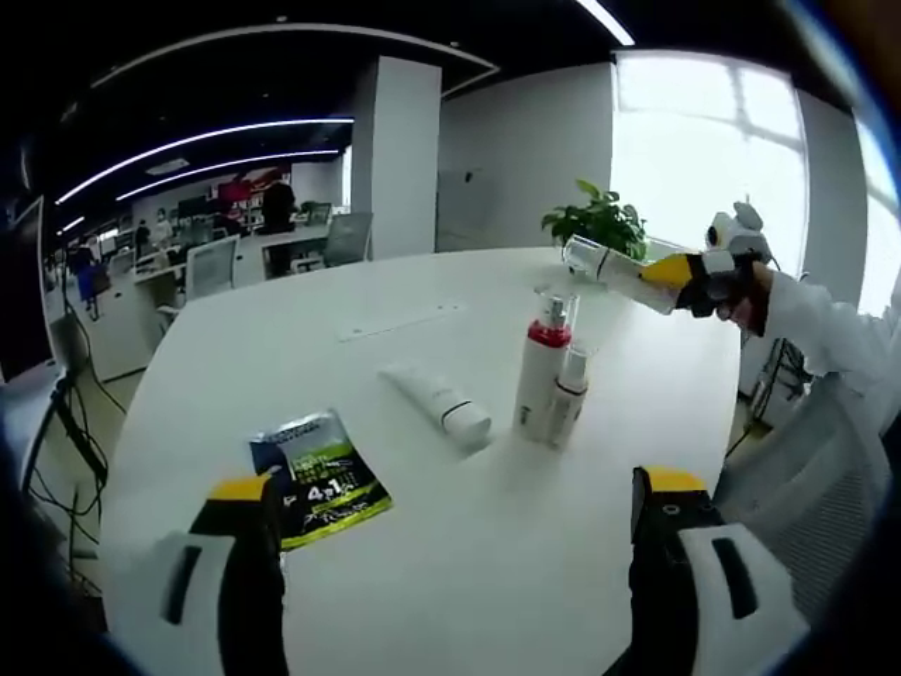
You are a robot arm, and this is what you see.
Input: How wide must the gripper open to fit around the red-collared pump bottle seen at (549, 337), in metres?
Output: I'd put it at 0.037 m.
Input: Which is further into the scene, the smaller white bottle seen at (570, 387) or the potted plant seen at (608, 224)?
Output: Probably the potted plant.
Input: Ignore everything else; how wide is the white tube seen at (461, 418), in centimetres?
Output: roughly 4.5 cm
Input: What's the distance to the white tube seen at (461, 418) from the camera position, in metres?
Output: 0.304 m or so.
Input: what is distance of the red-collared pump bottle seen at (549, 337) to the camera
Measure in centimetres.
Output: Somewhere near 26.0 cm.
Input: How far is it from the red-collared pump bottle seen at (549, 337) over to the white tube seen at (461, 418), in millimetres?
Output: About 124 mm.
